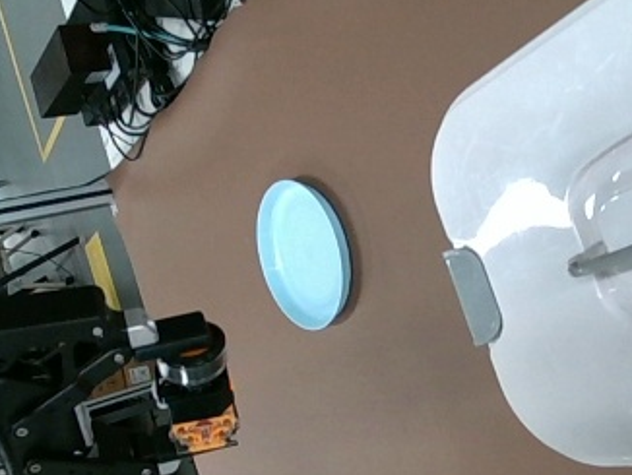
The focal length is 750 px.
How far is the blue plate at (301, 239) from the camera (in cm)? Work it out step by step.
Actual size ≈ 18.5 cm
Opposite edges: (286, 181), (322, 328)
Size in the image = √((322 - 286)² + (328 - 181)²) = 151 px
Depth = focal length × actual size / size in the image = 750 × 18.5 / 151 = 91.9 cm
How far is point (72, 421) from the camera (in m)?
0.357
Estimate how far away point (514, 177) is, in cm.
43.8
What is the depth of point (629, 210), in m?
0.384
